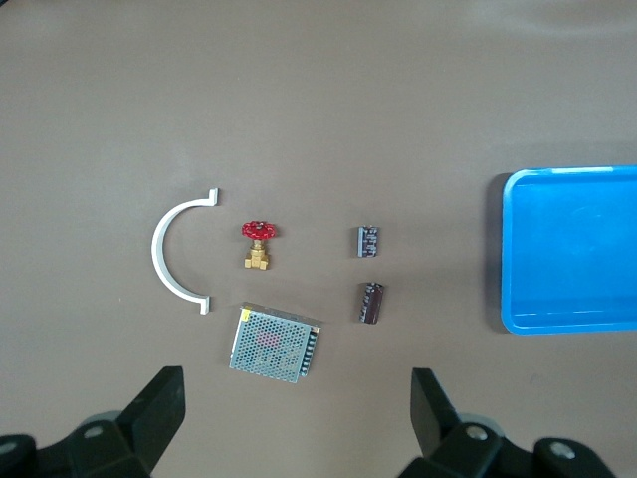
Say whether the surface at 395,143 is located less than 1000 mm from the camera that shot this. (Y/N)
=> Y
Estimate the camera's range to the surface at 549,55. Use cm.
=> Approximately 60.5 cm.
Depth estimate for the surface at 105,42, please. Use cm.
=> It's 59.0 cm away.
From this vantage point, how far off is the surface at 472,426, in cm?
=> Around 10.7 cm.
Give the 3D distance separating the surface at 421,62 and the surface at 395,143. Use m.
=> Just about 0.132 m.
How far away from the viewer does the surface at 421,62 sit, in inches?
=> 23.7 in from the camera.
